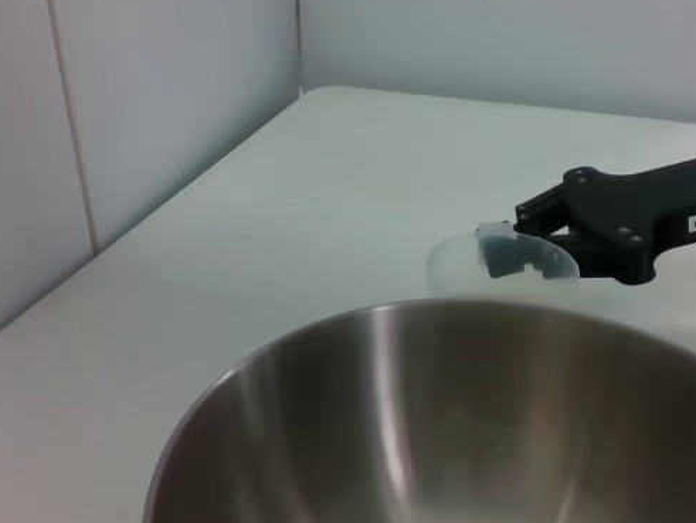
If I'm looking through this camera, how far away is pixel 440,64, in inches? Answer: That's 32.5in.
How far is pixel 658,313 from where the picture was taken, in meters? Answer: The depth is 0.507m.
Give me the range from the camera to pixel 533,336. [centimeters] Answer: Approximately 35.6cm.
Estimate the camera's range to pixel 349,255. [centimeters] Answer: I'd estimate 57.0cm.
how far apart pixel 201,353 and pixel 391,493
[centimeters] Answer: ~15.9cm
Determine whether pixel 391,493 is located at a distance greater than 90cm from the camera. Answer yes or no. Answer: No
